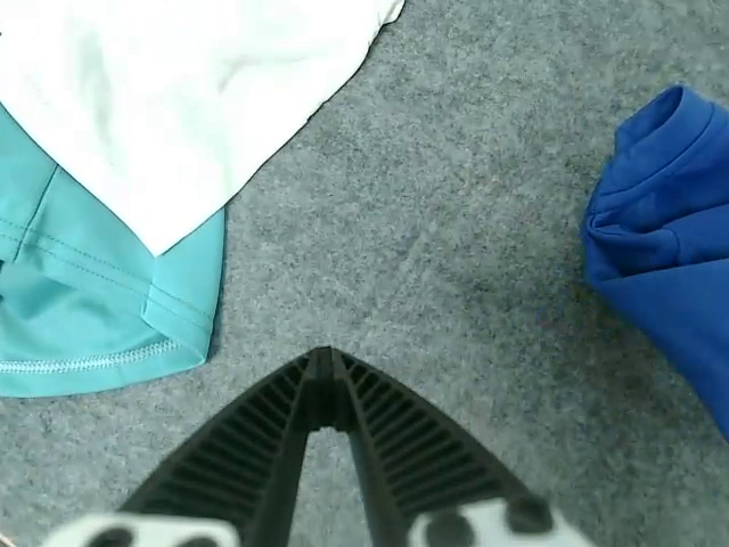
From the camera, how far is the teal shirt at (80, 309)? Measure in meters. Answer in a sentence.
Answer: The teal shirt at (80, 309) sits about 0.256 metres away.
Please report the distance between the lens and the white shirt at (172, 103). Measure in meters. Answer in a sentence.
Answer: I'd estimate 0.246 metres.
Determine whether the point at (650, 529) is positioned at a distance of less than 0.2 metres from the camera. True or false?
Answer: False
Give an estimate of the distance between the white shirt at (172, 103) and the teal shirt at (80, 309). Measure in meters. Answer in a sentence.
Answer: I'd say 0.111 metres.
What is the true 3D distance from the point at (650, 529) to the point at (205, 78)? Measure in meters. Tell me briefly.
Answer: About 0.317 metres.
